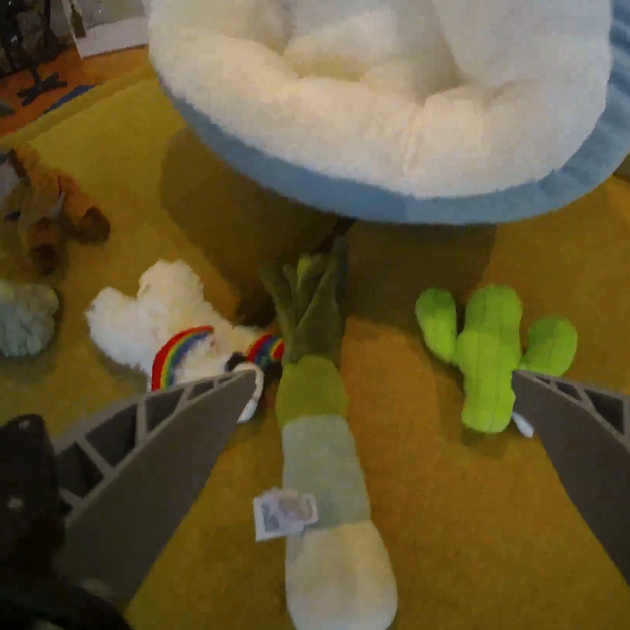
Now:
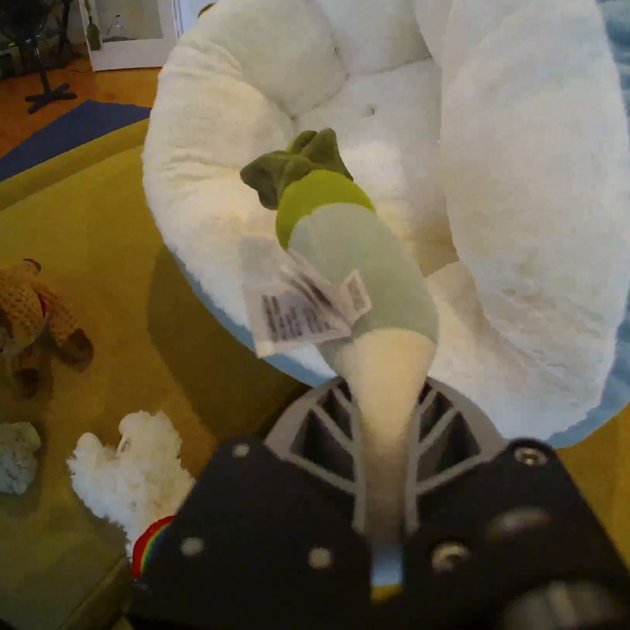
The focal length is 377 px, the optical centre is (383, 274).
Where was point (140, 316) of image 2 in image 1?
[153, 197]
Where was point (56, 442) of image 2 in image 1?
[73, 310]
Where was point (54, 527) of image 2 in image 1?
[69, 388]
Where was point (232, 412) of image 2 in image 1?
[251, 269]
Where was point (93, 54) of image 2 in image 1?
[79, 41]
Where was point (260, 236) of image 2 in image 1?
[263, 70]
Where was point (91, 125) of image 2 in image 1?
hidden
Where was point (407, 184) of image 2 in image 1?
[403, 43]
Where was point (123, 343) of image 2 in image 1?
[139, 219]
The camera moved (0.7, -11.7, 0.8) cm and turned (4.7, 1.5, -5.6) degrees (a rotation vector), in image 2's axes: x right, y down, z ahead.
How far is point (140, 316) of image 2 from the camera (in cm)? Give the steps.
Match in image 1: (153, 197)
Lens distortion: too large to triangulate
Estimated depth ≈ 36.9 cm
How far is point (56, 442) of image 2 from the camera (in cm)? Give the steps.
Match in image 1: (73, 310)
Lens distortion: too large to triangulate
Estimated depth ≈ 26.8 cm
